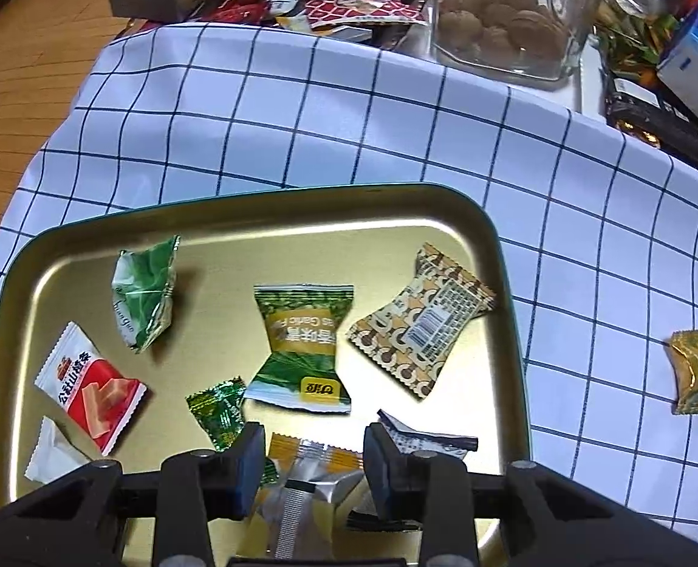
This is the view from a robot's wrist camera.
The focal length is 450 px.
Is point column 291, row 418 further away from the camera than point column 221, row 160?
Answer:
No
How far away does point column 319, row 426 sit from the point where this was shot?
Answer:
22.6 cm
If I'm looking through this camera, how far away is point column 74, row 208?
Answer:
29.1 cm
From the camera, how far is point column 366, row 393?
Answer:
23.2 cm
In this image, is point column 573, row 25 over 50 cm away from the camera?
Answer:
No
